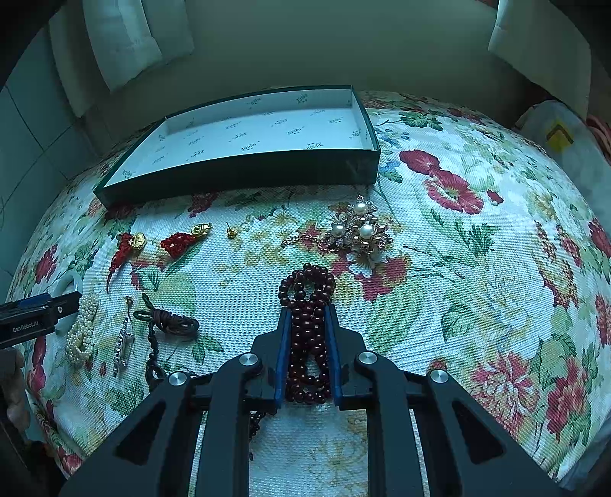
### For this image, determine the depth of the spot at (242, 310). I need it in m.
Its depth is about 0.134 meters.

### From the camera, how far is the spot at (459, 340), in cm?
It's 11.0 centimeters away.

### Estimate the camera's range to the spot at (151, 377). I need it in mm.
Close to 101 millimeters.

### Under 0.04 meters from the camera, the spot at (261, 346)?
no

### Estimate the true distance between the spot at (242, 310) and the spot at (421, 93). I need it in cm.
roughly 63.7 centimeters

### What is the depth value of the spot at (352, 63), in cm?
It's 41.1 centimeters away.

